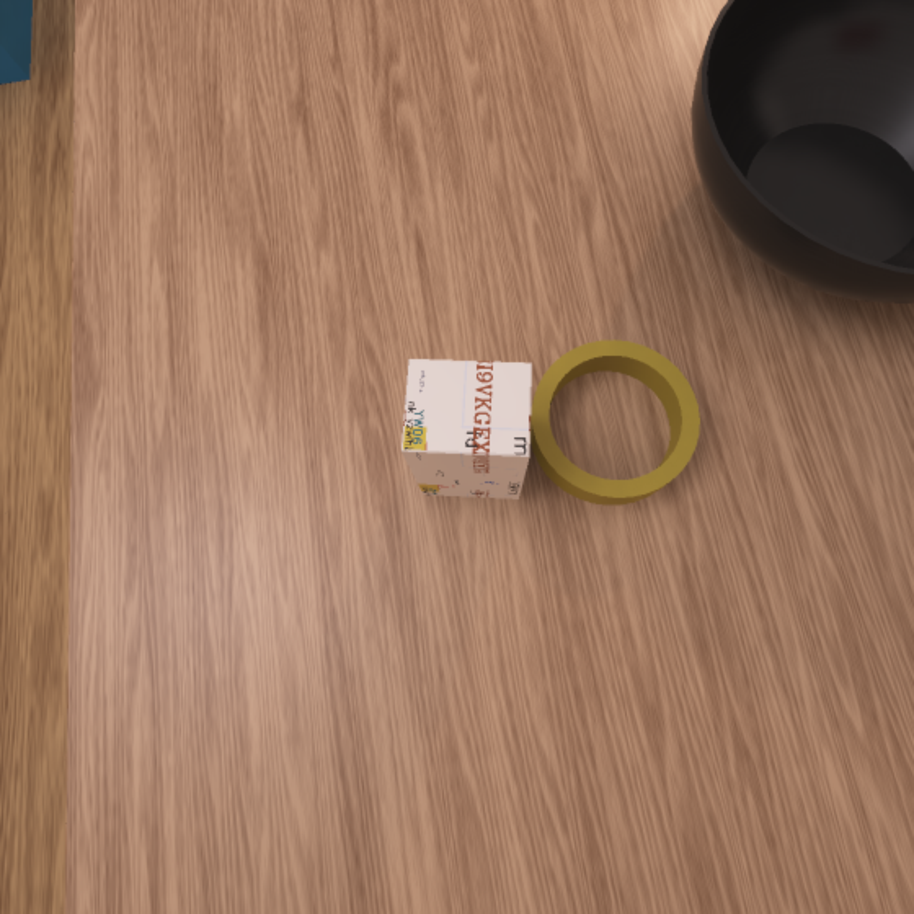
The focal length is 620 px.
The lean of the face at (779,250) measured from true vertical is 12°.
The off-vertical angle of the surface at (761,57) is 39°.
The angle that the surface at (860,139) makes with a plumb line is 89°.
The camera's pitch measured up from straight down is 15°.
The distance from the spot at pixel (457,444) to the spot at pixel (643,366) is 15.2 centimeters.
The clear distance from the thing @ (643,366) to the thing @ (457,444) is 0.5 centimeters.
